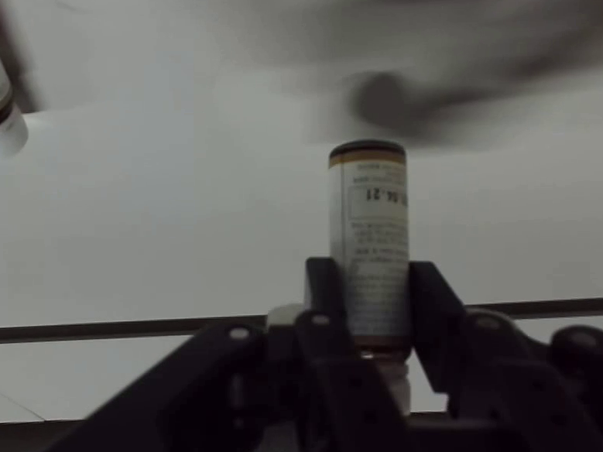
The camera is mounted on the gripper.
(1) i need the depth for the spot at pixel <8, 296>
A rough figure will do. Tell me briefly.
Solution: Close to 296 mm.
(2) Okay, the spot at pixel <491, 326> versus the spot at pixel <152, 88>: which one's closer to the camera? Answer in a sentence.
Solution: The spot at pixel <491, 326> sits closer.
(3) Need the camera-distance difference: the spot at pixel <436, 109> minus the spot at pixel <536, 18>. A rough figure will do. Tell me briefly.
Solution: Looks like 27 mm.
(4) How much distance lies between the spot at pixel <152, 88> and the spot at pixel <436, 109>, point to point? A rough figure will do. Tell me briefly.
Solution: Somewhere around 94 mm.
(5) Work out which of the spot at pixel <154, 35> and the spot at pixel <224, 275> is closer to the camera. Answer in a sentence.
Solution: The spot at pixel <154, 35> is closest.
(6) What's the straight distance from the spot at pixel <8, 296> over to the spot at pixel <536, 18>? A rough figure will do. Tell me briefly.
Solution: roughly 276 mm
